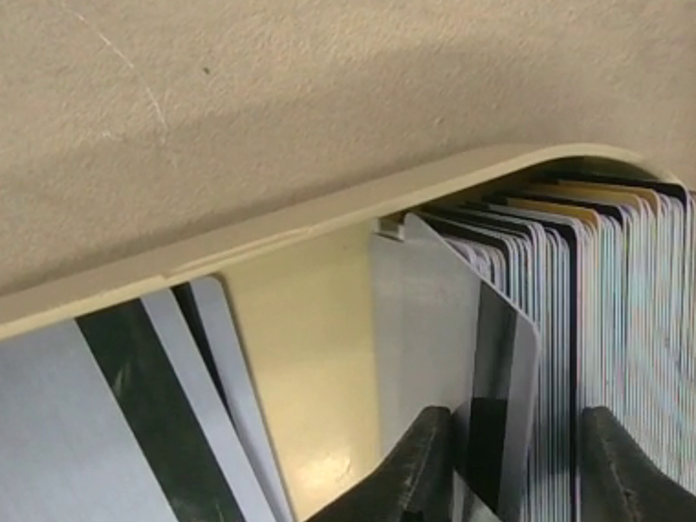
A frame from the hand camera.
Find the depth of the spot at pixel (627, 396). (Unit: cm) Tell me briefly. Around 14.1 centimetres.
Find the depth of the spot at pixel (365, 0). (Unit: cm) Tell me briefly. Around 18.4 centimetres.
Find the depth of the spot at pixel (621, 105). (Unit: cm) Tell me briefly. Around 19.9 centimetres.
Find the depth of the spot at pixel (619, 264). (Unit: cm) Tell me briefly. Around 13.8 centimetres.
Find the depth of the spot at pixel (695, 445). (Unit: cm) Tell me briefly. Around 14.7 centimetres.
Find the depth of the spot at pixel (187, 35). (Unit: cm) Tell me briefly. Around 17.9 centimetres.
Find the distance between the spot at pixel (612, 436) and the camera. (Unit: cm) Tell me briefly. Depth: 11.6 centimetres.
